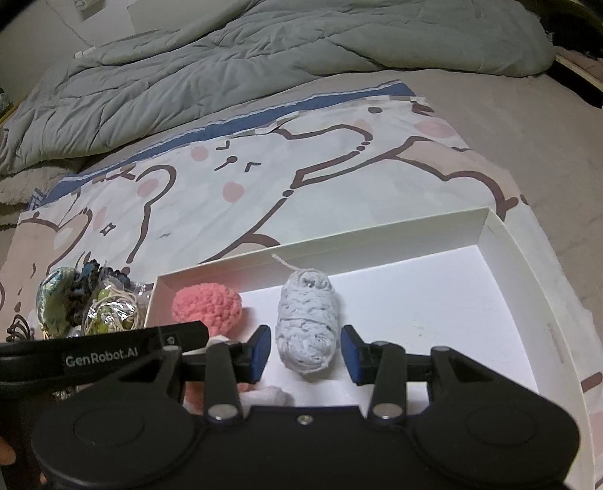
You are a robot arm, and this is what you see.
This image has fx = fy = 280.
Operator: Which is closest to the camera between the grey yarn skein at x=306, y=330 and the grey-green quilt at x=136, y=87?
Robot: The grey yarn skein.
